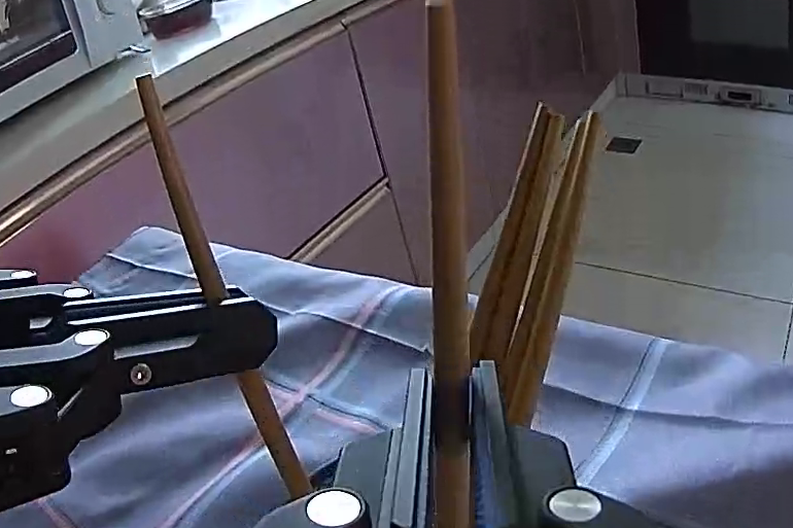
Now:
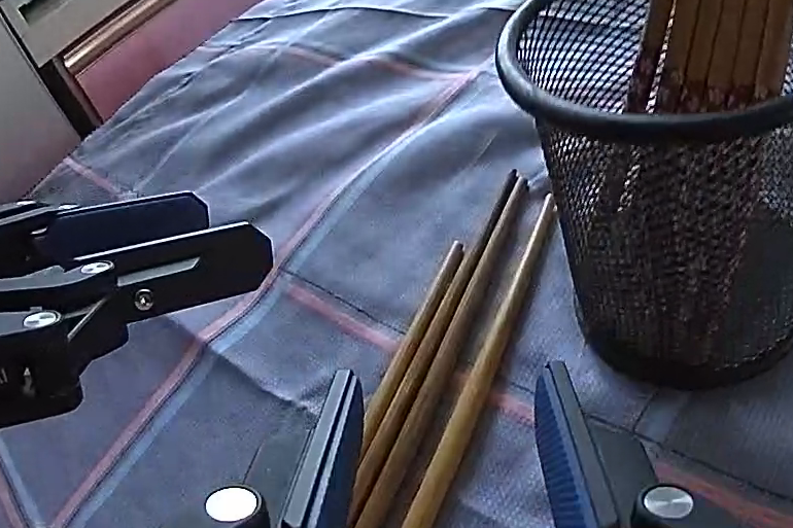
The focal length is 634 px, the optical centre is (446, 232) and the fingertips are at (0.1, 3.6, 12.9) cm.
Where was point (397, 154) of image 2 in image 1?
[228, 484]
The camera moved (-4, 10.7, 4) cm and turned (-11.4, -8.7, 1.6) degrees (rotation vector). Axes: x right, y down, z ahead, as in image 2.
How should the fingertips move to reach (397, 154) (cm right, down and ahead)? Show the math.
In image 1: (228, 484)
Lens distortion: too large to triangulate
Estimated depth ≈ 29.2 cm
Right of the camera = (x - centre x) · depth / focal length = (397 - 446) · 29.2 / 634 = -2.3 cm
Down from the camera = (y - centre y) · depth / focal length = (154 - 232) · 29.2 / 634 = -3.6 cm
Offset = (right, down, depth) - fingertips = (-2.3, -3.6, 29.2) - (0.1, 3.6, 12.9) = (-2.4, -7.2, 16.3) cm
Would closing now pinch that exact spot? no
